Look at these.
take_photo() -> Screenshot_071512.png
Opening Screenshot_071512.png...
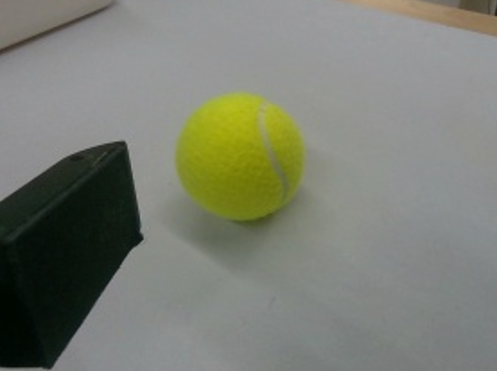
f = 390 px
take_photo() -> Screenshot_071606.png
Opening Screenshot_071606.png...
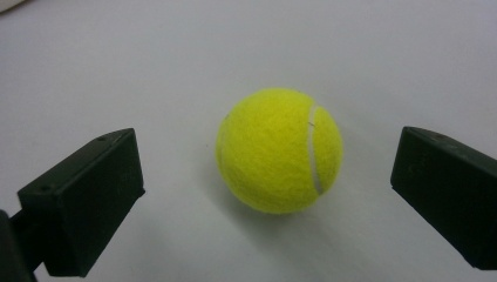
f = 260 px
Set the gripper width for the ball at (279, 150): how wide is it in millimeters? 61
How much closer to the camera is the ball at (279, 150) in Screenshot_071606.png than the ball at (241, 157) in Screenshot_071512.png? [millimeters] 66
